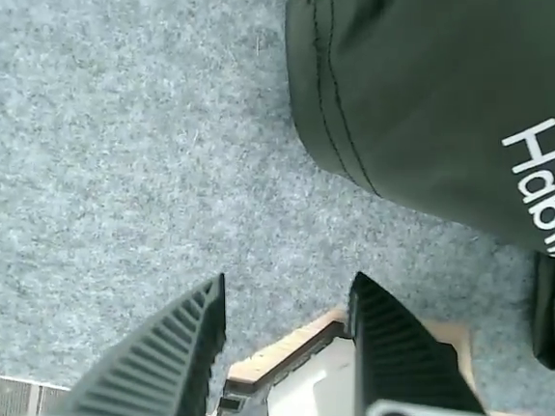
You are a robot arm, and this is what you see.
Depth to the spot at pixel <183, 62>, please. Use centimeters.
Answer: Around 16.7 centimeters.
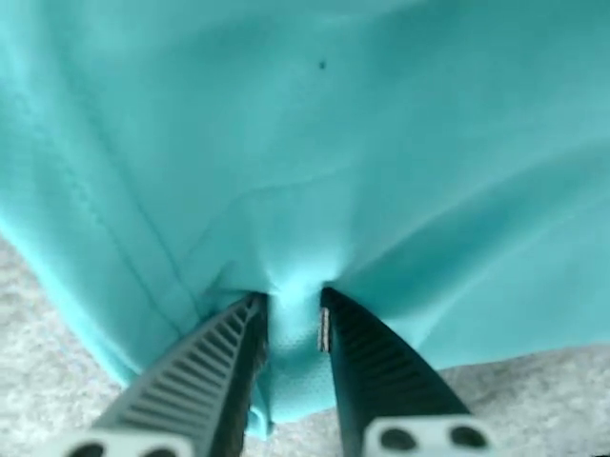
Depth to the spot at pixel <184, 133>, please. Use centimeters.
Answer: Around 10.6 centimeters.
